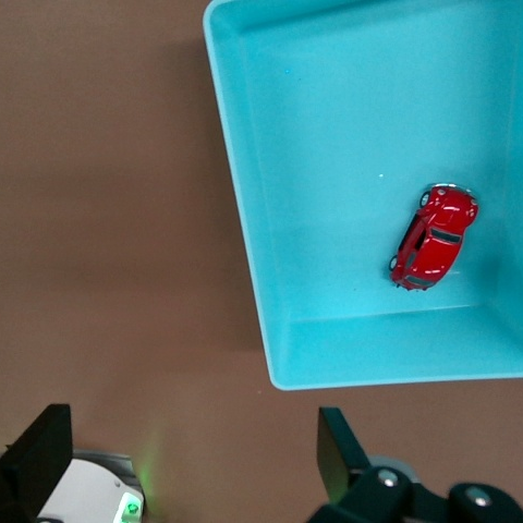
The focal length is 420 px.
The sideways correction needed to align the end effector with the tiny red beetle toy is 0.201 meters right.
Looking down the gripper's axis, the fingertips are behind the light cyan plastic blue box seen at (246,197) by 0.183 meters.
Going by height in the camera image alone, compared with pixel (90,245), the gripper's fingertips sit lower.
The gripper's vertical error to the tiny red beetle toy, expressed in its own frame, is 0.058 meters up.
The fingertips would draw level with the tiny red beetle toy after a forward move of 0.222 meters.
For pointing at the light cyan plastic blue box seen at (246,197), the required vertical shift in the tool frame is up.
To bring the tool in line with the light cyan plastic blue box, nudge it right.
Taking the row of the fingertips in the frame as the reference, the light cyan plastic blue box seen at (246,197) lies above it.
